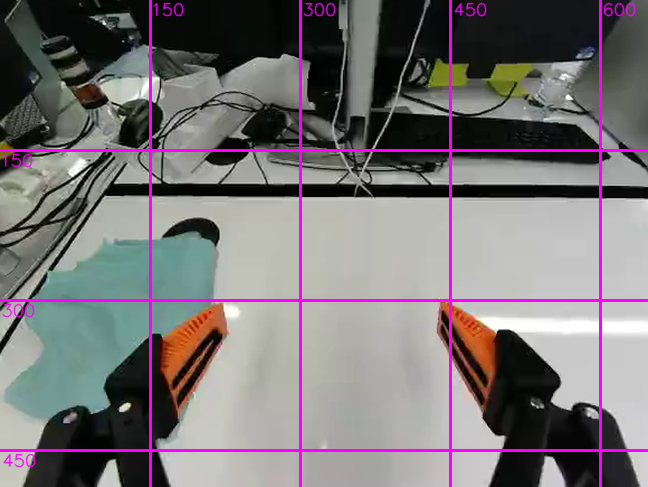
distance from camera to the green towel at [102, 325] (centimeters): 31
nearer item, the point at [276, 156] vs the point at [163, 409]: point at [163, 409]
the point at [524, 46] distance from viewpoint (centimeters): 42
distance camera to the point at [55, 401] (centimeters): 27
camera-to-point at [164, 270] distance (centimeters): 36
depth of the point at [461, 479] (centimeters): 23
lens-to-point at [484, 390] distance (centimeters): 12
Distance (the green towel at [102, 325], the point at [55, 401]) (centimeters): 8
